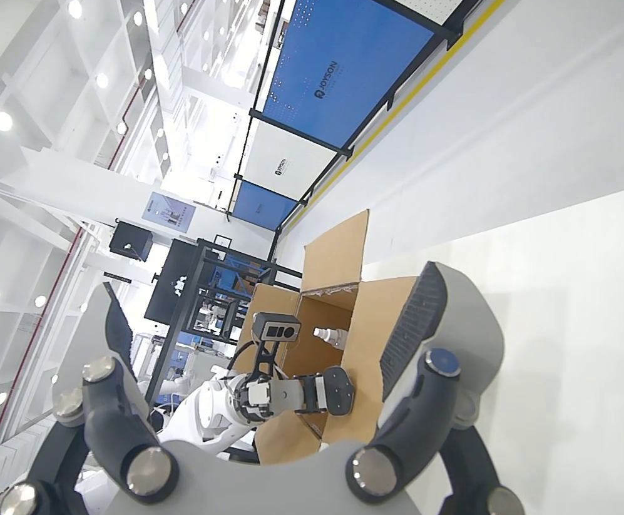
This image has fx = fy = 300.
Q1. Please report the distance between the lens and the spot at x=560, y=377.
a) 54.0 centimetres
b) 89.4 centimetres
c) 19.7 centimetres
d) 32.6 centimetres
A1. d

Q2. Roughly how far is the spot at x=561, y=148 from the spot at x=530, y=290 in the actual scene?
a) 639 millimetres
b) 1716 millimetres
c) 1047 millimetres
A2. c

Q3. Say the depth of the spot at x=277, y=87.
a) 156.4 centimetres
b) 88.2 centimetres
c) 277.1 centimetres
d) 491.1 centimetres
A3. c

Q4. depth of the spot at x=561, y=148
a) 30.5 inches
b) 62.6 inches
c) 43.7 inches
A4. c

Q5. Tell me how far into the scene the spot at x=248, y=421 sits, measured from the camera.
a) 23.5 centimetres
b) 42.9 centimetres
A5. b

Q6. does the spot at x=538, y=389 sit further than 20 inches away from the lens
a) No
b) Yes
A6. a

